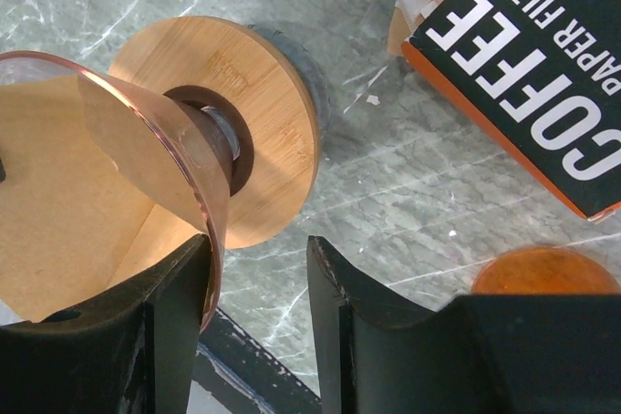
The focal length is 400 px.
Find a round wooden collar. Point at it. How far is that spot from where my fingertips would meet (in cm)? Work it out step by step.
Where the fingertips would meet: at (258, 243), depth ≈ 14.9 cm
Round wooden collar: at (201, 60), depth ≈ 17.9 cm
Forward = object depth - fingertip depth = 17.9 - 14.9 = 3.0 cm
Right of the fingertips ≈ -2.8 cm
Down from the fingertips ≈ -7.9 cm
Total distance = sqrt(forward^2 + right^2 + down^2) = sqrt(3.0^2 + (-2.8)^2 + (-7.9)^2) = 8.9 cm
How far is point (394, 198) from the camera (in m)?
0.288
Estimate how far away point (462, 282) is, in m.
0.295
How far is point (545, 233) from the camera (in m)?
0.260
